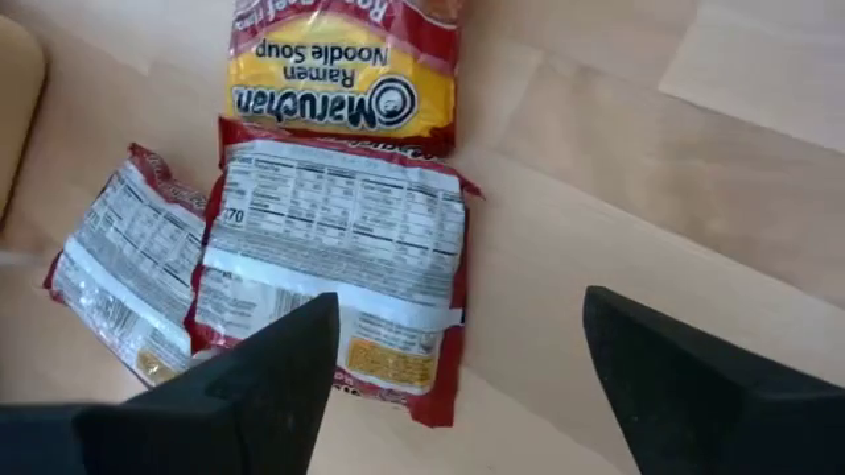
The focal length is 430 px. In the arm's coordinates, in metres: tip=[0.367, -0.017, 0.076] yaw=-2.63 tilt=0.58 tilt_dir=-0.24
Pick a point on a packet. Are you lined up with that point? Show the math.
Packet: pixel (127, 259)
Spot straight below the gripper: (530, 285)
Error right in the picture ~ -0.211 m
Error up in the picture ~ 0.011 m
Picture right, in the arm's axes = (cos(yaw), sin(yaw)) = (cos(-2.63), sin(-2.63)) = (-0.872, -0.490)
Picture up, in the arm's axes = (-sin(yaw), cos(yaw)) = (0.490, -0.872)
Move = error right * picture right + error up * picture up = -0.211 * (-0.872, -0.490) + 0.011 * (0.490, -0.872) = (0.189, 0.094) m
New position = tip + move = (0.367, -0.017) + (0.189, 0.094) = (0.556, 0.077) m
Length of the move = sqrt(0.189**2 + 0.094**2) = 0.211 m
Lined up (within 0.02 m)? 0.211 >= 0.02, so no
